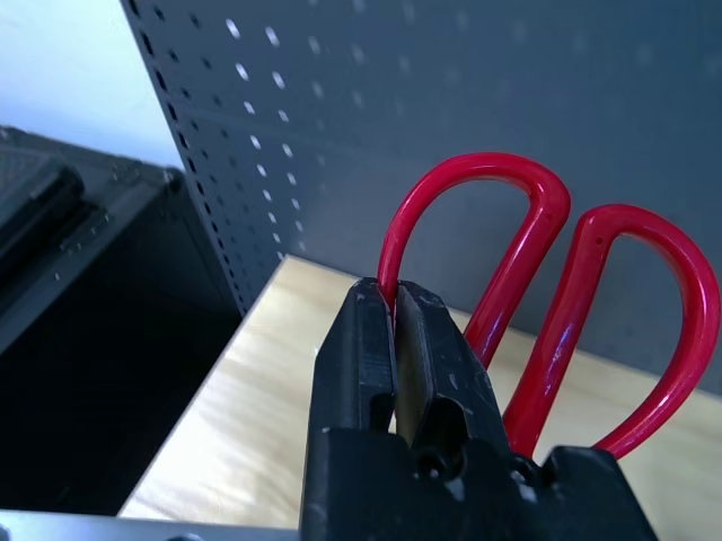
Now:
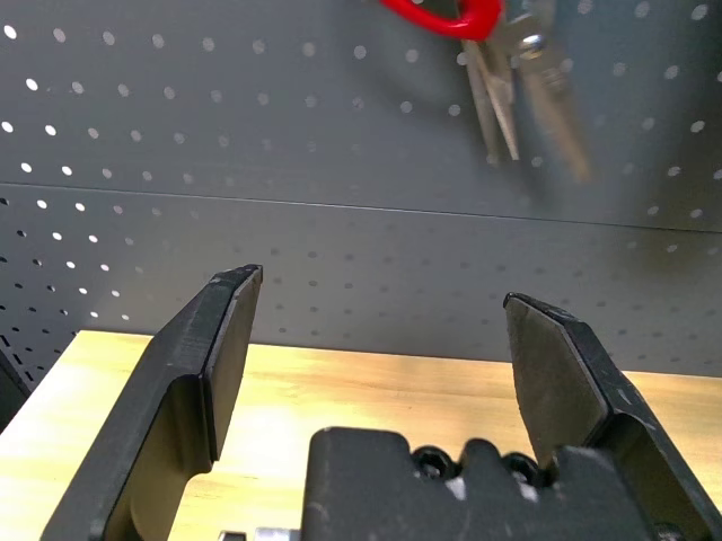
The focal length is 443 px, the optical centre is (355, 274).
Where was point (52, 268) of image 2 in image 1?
[275, 202]
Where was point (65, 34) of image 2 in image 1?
out of view
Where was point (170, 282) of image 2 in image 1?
[382, 237]
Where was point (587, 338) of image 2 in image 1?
on the gripper
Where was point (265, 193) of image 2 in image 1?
hidden
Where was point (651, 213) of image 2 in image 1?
out of view
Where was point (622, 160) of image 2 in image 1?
out of view
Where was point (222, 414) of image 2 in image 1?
on the gripper
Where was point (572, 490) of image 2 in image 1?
on the gripper
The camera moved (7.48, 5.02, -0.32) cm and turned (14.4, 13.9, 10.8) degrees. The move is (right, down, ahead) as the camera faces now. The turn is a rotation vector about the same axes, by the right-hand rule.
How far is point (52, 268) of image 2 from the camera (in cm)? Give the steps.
Match in image 1: (275, 202)
Lens distortion: small
With the camera's turn undone = (275, 202) rotated by (-14.4, -13.9, -10.8) degrees = (155, 341)
Parallax in x = 155 - 52 = 103 px
Pixels from centre = 155 - 355 = -200 px
Depth = (focal length * move right - pixels from centre * move ahead) / parallax = (443 * 7.48 - (-200) * (-0.32)) / 103 = (3313.64 - 64) / 103 = 3249.64 / 103 = 31.5 cm
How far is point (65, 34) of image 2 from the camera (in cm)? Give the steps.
Match in image 1: out of view, so can't triangulate
Depth ~ 20.8 cm
